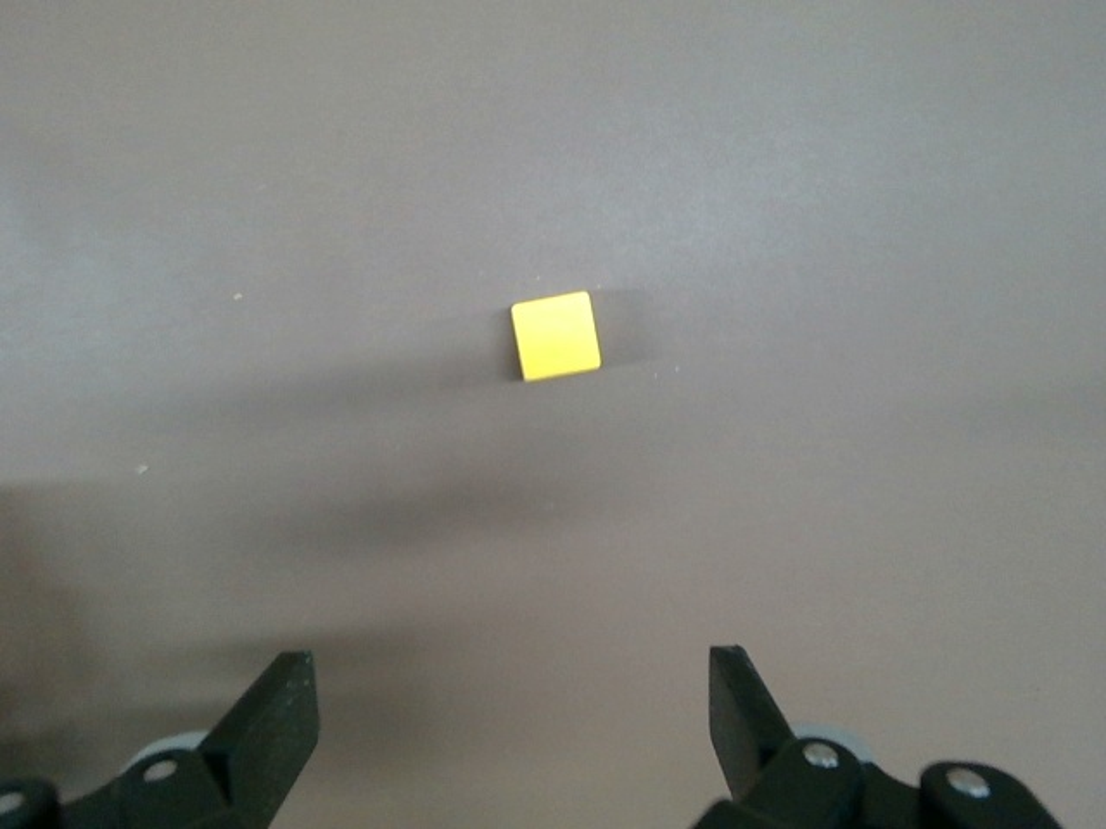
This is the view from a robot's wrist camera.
Can I get the width of the yellow block? (Unit: millimeters)
51

